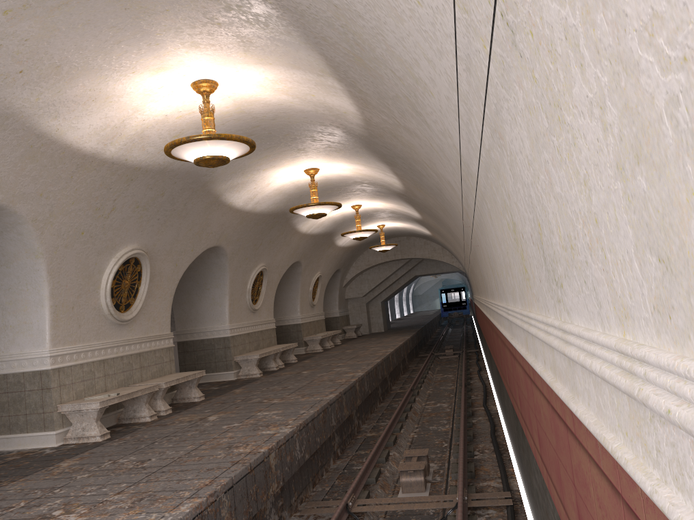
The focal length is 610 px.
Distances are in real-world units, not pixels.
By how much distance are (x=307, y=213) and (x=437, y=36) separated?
29.4ft

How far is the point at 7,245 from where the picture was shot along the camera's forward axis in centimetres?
737

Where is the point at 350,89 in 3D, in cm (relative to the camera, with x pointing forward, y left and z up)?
(600, -3, 169)

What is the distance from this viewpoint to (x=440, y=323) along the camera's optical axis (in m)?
48.7

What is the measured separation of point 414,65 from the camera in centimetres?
342

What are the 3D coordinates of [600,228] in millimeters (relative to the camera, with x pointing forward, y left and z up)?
(1147, -479, 59)

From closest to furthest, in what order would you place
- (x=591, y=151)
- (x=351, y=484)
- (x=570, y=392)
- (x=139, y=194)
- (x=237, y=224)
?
1. (x=591, y=151)
2. (x=570, y=392)
3. (x=351, y=484)
4. (x=139, y=194)
5. (x=237, y=224)

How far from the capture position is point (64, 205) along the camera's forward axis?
7452 millimetres

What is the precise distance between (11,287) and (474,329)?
3324 centimetres

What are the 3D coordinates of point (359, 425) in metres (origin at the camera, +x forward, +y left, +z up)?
(11.67, -0.24, -3.19)

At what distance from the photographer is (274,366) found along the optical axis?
48.5 ft

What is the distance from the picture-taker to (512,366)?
4.82 meters

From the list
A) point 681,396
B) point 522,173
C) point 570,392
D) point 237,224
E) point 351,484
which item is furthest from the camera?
point 237,224

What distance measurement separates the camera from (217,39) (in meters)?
5.65

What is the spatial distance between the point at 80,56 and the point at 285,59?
1.90 metres

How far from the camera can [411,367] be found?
2121 cm

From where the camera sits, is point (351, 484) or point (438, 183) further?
point (351, 484)

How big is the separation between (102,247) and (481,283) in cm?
565

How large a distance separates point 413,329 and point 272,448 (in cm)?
2062

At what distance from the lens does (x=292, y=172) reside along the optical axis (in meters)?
11.5

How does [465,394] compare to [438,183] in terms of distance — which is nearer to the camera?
[438,183]

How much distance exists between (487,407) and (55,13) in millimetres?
10074

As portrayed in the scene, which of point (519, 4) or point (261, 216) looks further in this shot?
point (261, 216)
